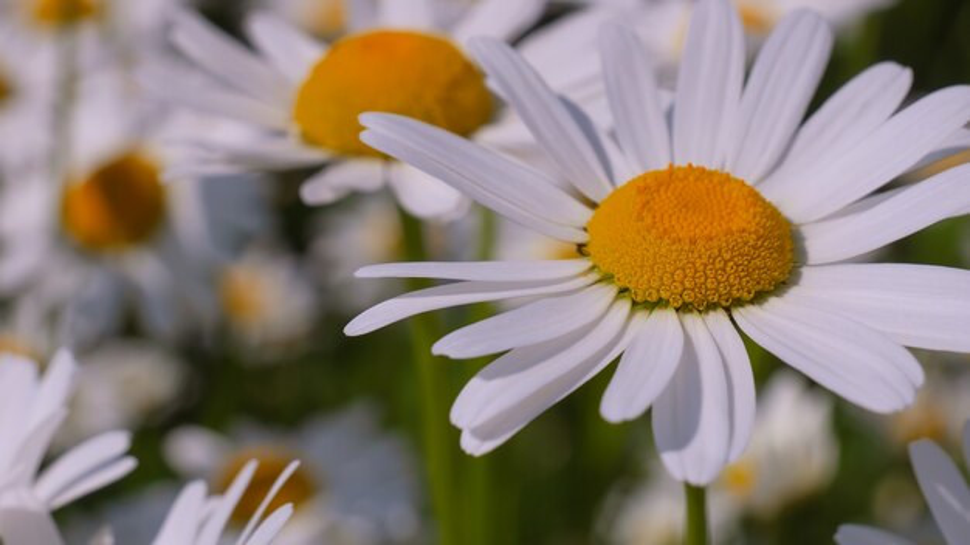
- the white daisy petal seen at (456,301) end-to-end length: 1.8 centimeters
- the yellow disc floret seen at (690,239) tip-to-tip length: 1.5 centimeters
